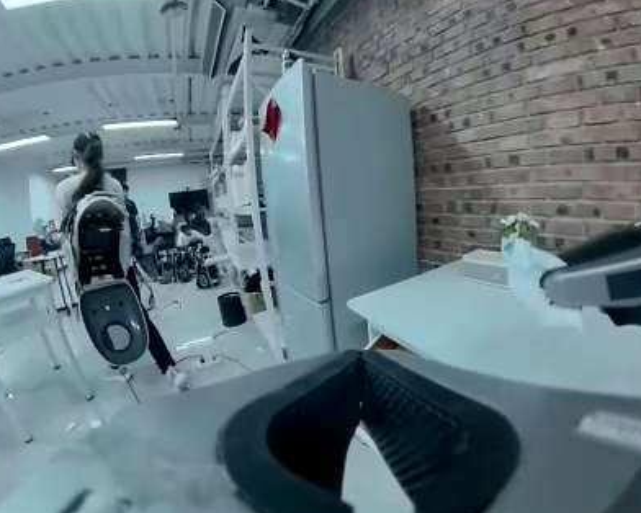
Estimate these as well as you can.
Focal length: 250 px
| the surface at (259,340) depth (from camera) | 1.89 meters |
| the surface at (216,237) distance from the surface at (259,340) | 2.21 meters |
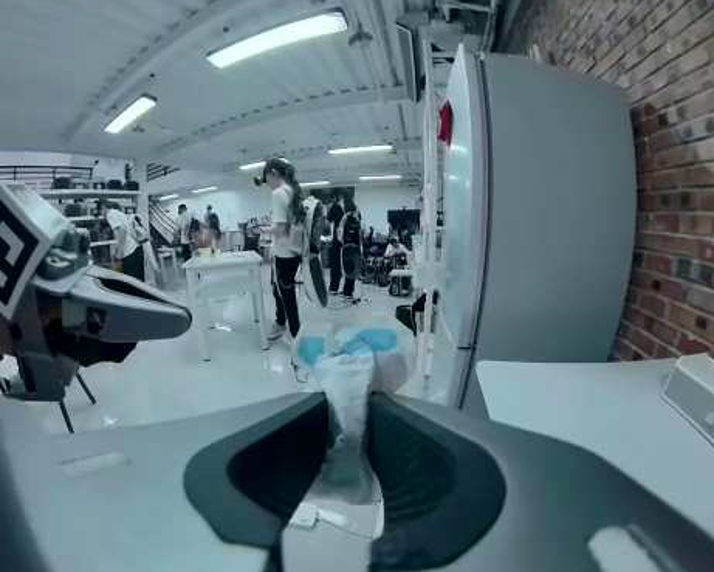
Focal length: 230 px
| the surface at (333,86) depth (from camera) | 2.43 meters |
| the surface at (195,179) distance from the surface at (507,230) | 4.78 meters |
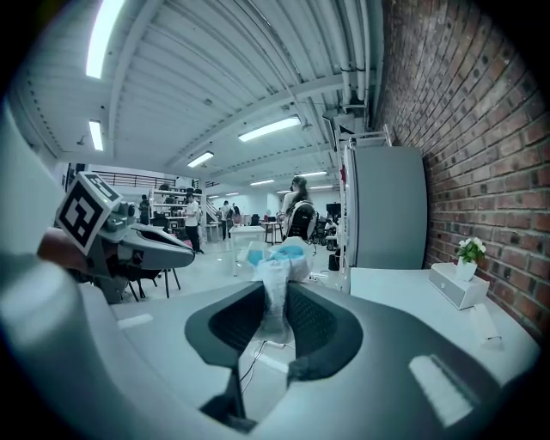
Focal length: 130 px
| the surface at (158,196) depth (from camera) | 3.48 meters |
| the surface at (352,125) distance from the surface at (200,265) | 3.89 meters |
